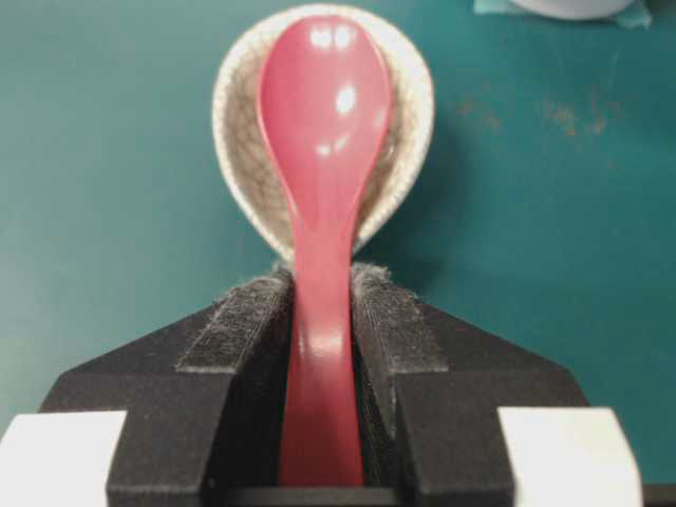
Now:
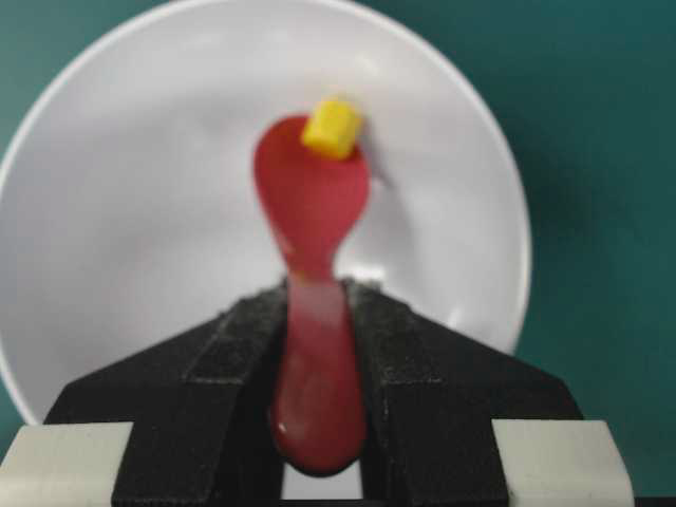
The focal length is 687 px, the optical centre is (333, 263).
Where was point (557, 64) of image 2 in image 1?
out of view
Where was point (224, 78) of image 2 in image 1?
out of view
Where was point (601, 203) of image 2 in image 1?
out of view
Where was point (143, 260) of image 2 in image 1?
out of view
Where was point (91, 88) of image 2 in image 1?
out of view
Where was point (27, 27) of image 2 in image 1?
out of view
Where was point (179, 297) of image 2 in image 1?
out of view
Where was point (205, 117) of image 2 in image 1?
out of view
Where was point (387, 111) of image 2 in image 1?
out of view
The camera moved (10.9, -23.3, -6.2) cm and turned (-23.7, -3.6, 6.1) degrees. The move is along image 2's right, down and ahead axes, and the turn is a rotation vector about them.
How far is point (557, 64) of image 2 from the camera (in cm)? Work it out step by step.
Same point in image 1: out of view, so can't triangulate
Estimated depth ≈ 26.3 cm
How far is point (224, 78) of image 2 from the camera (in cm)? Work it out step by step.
Same point in image 1: out of view, so can't triangulate
Estimated depth ≈ 22.8 cm
